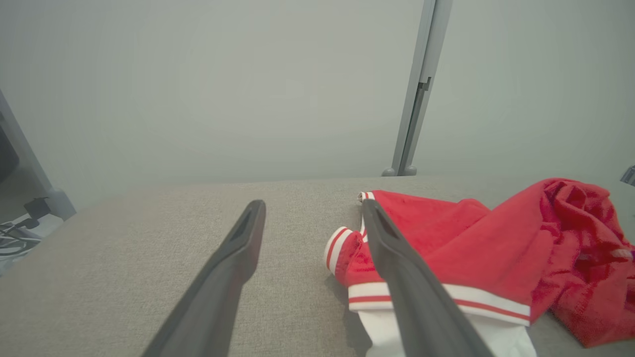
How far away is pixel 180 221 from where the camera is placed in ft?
1.057

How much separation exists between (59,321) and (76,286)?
4.1 cm

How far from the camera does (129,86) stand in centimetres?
53.9

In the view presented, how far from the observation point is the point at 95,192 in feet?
2.132

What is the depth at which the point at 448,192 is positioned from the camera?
1.302 feet

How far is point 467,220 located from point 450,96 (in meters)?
0.559

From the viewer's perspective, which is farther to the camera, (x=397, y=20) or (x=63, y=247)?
(x=397, y=20)

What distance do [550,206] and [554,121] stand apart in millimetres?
728

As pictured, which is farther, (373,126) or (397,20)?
(373,126)

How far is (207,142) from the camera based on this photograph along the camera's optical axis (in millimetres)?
634

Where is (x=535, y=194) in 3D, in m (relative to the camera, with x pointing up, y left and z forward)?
(-0.007, -0.238, 0.257)

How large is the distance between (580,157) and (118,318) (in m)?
1.293

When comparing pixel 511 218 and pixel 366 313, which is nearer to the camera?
pixel 366 313

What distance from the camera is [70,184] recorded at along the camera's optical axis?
0.627m

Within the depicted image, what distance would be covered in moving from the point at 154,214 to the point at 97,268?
0.100 metres

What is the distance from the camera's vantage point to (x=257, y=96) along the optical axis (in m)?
0.597

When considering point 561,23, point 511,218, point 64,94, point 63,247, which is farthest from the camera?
point 561,23

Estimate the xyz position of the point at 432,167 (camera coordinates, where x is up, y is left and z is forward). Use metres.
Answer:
(0.066, -0.372, 0.787)

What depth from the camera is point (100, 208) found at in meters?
0.356

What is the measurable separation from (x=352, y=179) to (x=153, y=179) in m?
0.564

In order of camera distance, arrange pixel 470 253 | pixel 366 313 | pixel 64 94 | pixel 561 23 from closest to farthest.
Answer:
pixel 366 313 < pixel 470 253 < pixel 64 94 < pixel 561 23

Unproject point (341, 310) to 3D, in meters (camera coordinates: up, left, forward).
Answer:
(-0.110, -0.021, 0.216)

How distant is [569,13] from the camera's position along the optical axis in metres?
0.586
